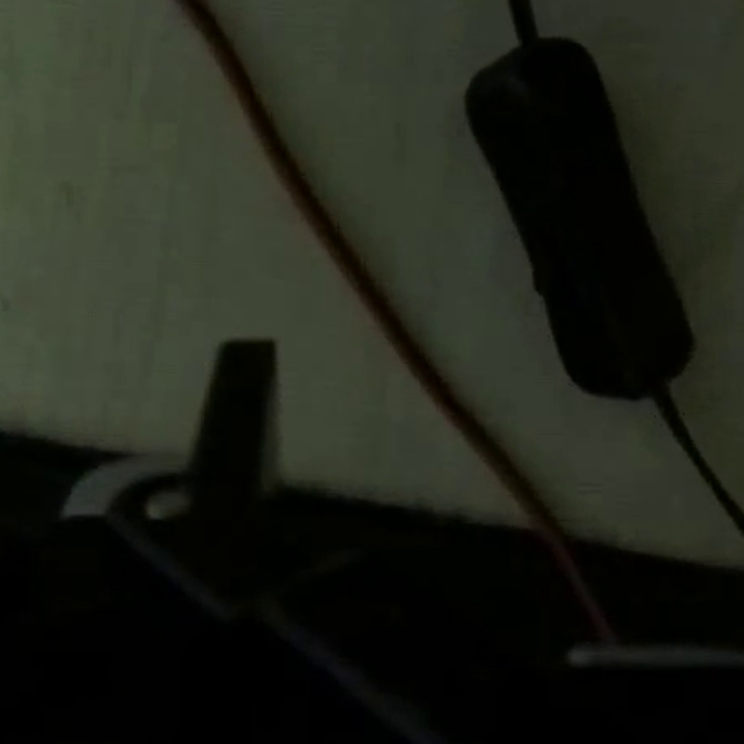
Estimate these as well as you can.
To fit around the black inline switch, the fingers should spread 0.020 m.
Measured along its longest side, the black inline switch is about 0.059 m.
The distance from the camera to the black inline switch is 0.189 m.
